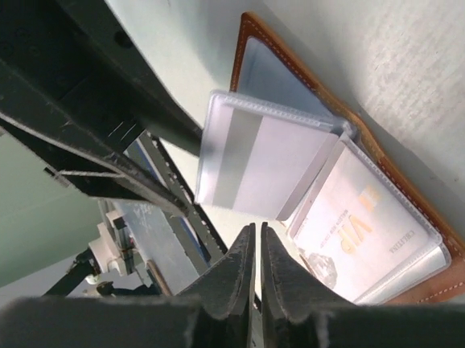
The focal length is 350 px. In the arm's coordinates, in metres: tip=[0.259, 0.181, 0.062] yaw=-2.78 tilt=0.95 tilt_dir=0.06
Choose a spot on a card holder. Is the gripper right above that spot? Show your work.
Card holder: at (278, 79)
Going straight down, the gripper lands at: (324, 197)
Offset right in the picture: about -0.037 m
Offset up in the picture: about 0.047 m
Picture right, in the arm's axes = (cos(yaw), sin(yaw)) = (cos(-2.78), sin(-2.78)) = (-0.935, -0.354)
Picture up, in the arm's axes = (-sin(yaw), cos(yaw)) = (0.354, -0.935)
Move = offset right * picture right + offset up * picture up = -0.037 * (-0.935, -0.354) + 0.047 * (0.354, -0.935) = (0.051, -0.031) m
Goal = tip + move = (0.259, 0.181) + (0.051, -0.031) = (0.310, 0.150) m
Distance to move = sqrt(0.051^2 + (-0.031)^2) = 0.060 m
Lined up (within 0.02 m)? 0.060 >= 0.02, so no
